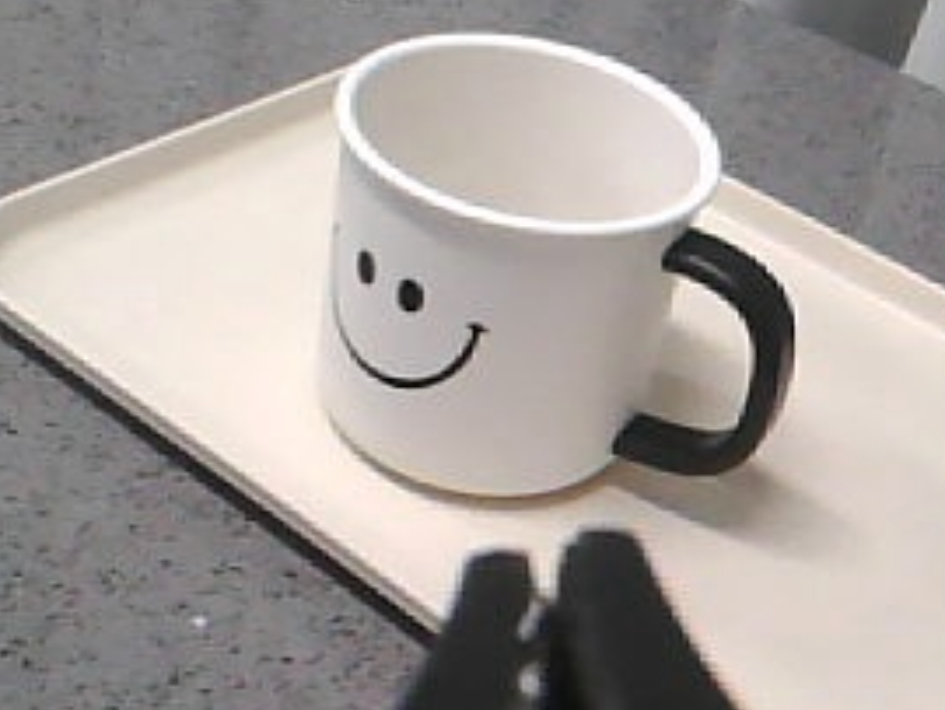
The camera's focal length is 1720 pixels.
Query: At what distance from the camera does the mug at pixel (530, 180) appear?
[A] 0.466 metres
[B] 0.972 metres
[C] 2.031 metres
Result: [A] 0.466 metres
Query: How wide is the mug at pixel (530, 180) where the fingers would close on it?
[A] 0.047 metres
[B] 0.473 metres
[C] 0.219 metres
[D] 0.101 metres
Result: [D] 0.101 metres
